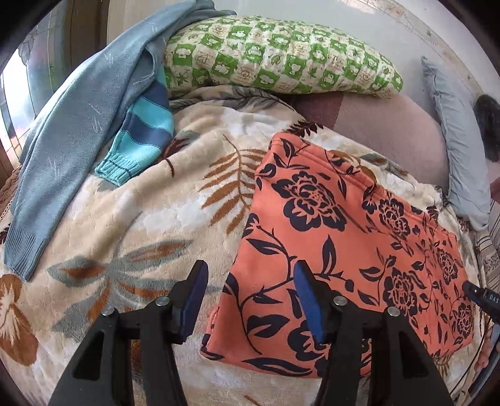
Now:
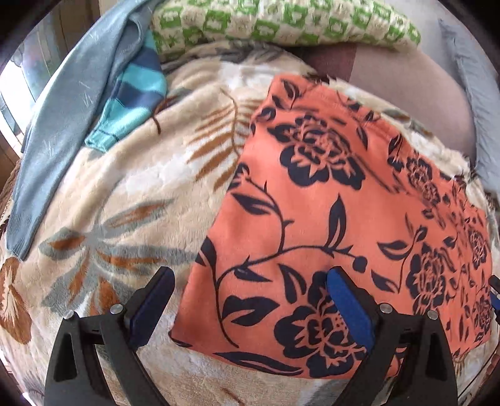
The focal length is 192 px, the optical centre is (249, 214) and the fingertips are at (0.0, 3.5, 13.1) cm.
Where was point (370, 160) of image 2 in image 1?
[348, 208]
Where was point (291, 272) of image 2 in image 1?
[296, 295]
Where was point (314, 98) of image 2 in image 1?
[306, 156]
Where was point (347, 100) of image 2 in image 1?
[332, 157]
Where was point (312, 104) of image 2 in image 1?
[305, 161]
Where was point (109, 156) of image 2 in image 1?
[125, 192]
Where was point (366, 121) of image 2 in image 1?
[346, 174]
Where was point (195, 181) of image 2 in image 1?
[210, 225]
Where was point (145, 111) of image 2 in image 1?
[156, 149]
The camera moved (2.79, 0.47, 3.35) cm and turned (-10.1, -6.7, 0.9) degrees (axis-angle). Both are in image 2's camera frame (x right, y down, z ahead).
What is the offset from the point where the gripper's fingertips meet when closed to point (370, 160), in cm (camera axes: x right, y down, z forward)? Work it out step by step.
Same point in image 1: (348, 208)
Lens distortion: too large to triangulate
Depth by eye ≈ 14.5 cm
Right of the camera ≈ 11.1 cm
Down from the camera ≈ -4.9 cm
Offset = (right, down, depth) - fingertips = (11.1, -4.9, 14.5) - (0.0, 3.5, 13.1) = (11.1, -8.4, 1.4) cm
Between the fingers? no
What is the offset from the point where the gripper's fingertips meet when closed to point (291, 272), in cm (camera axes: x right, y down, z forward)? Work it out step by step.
Same point in image 1: (296, 295)
Lens distortion: too large to triangulate
Depth by eye ≈ 10.0 cm
Right of the camera ≈ 2.3 cm
Down from the camera ≈ 3.2 cm
Offset = (right, down, depth) - fingertips = (2.3, 3.2, 10.0) - (0.0, 3.5, 13.1) = (2.3, -0.3, -3.1) cm
Between the fingers? maybe
